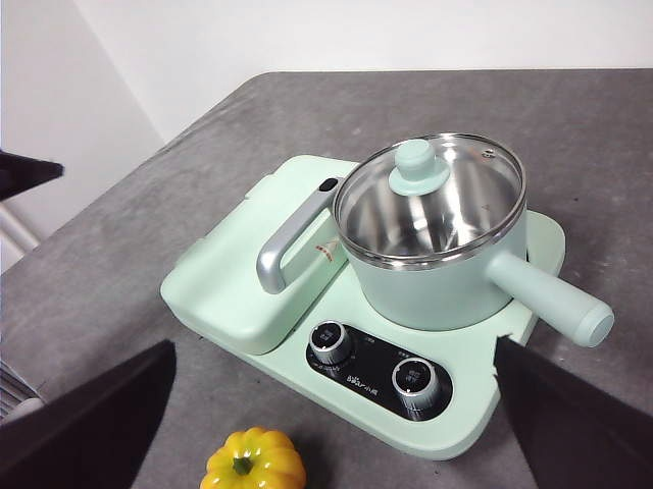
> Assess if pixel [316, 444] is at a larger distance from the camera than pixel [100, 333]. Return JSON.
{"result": false}
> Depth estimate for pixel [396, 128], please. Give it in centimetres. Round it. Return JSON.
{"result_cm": 73}
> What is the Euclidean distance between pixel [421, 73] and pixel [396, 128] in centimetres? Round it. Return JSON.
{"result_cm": 18}
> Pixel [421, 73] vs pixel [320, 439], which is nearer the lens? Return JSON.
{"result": "pixel [320, 439]"}
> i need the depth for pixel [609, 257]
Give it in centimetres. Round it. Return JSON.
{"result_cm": 45}
